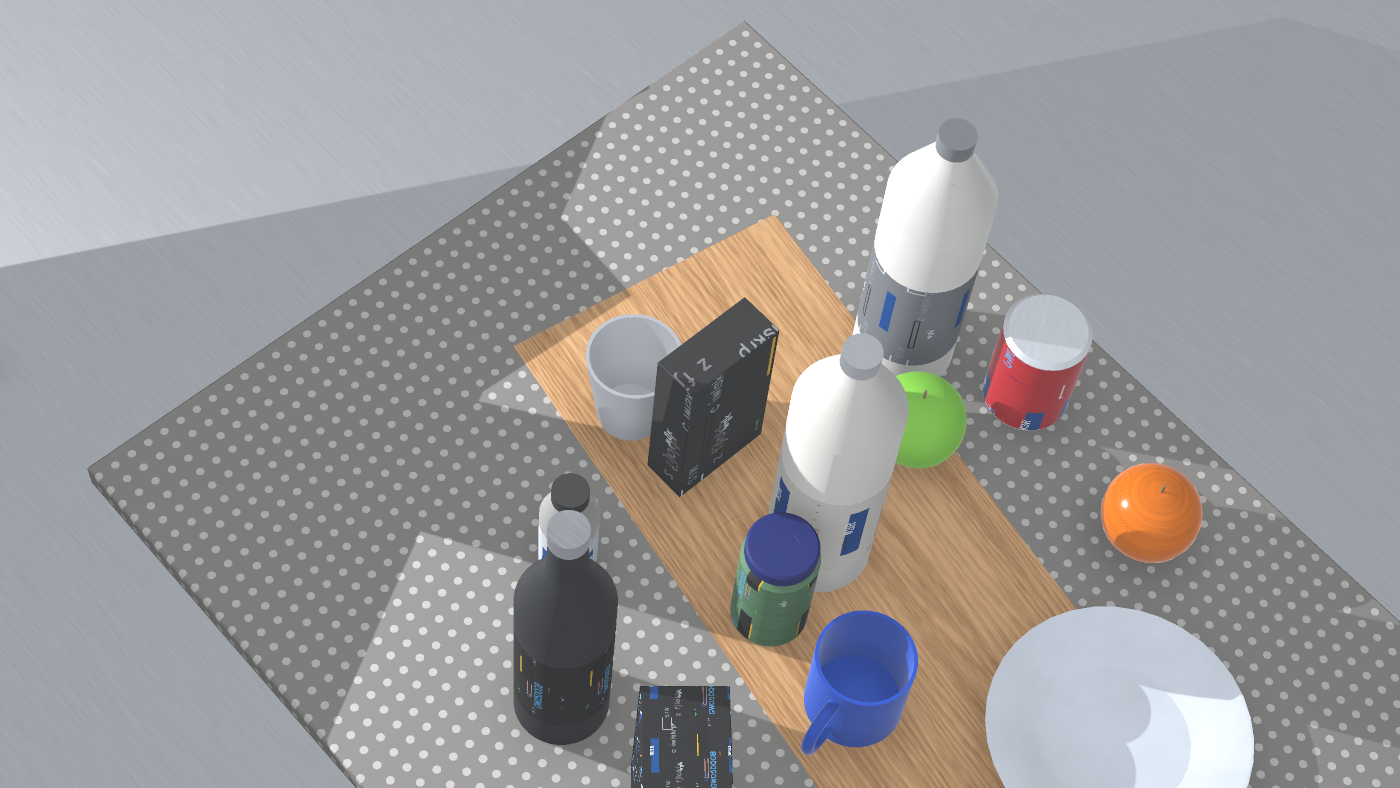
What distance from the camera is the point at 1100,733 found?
1.979 meters

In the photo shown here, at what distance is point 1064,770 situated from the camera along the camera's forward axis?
1961 mm

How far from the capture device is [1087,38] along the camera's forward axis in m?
3.399

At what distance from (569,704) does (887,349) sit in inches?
16.76

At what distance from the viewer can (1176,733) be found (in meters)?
1.983

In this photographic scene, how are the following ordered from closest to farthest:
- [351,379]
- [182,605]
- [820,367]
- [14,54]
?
1. [820,367]
2. [351,379]
3. [182,605]
4. [14,54]

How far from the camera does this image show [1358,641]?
2039mm

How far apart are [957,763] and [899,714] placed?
65 millimetres

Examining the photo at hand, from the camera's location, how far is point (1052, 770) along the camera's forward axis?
196.0 cm

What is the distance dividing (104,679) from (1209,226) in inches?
59.54

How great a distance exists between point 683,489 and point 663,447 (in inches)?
1.95

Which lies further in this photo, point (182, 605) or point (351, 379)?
point (182, 605)

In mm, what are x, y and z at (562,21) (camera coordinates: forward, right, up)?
(3355, -185, 503)

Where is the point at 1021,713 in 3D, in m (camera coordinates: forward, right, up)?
(1.976, 0.256, -0.254)

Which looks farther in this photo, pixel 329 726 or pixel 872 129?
pixel 872 129

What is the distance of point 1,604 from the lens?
288.1 centimetres

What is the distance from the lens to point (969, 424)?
2.117 meters
